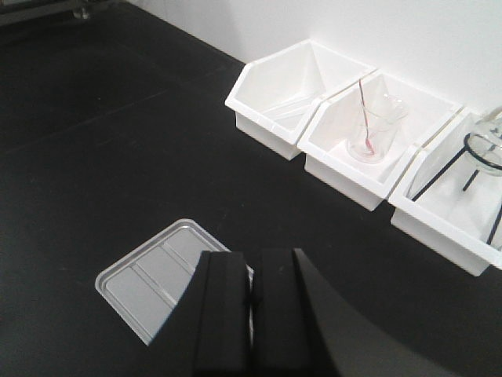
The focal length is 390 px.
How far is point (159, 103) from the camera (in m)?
0.756
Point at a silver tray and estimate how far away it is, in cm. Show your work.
Position in the image: (150, 276)
Edge pixels: (119, 314), (196, 223)
Apparent size = √((196 − 119)² + (314 − 223)²) = 119 px
True size ≈ 14.5 cm
Distance from the camera = focal length × true size ÷ apparent size = 390 × 14.5 ÷ 119 = 47.5 cm
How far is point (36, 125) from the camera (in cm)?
67.0
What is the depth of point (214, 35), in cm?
94.2
